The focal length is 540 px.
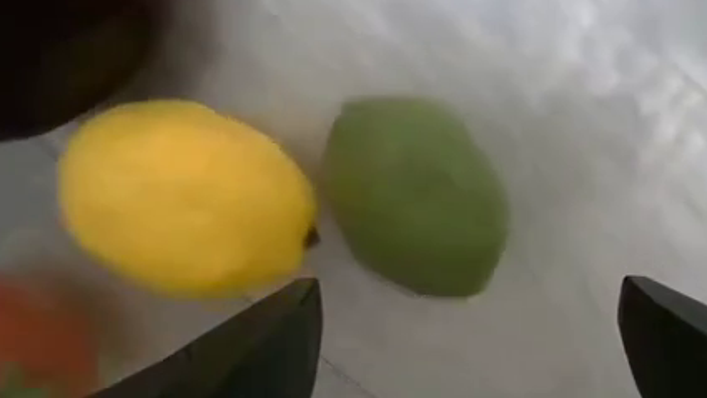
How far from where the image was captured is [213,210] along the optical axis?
0.13m

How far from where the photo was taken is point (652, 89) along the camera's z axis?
5.83 inches

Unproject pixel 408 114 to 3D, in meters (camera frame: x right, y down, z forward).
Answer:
(0.017, -0.026, 0.165)

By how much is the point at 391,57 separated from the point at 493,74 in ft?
0.10

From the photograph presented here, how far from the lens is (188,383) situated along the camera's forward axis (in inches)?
2.66

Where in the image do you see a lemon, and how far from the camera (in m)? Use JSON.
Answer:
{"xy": [187, 195], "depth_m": 0.127}

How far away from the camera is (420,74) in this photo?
6.37 inches

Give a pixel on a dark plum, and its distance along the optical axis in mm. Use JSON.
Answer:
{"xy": [15, 9], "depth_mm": 121}

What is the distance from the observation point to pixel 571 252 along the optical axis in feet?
0.54

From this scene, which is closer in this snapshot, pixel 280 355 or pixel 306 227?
pixel 280 355

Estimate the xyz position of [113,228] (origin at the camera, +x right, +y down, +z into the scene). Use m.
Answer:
(-0.054, 0.007, 0.131)

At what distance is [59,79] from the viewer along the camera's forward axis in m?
0.13

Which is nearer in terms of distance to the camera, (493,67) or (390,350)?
(493,67)

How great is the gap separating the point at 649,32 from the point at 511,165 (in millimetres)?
54

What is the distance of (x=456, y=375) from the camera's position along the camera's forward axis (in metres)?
0.18

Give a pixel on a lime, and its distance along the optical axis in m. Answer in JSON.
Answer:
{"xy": [415, 195], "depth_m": 0.169}

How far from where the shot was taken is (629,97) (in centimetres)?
15.0

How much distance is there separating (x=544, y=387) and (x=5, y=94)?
0.17 metres

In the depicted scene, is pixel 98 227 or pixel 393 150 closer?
pixel 98 227

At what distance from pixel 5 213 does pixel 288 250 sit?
124 mm
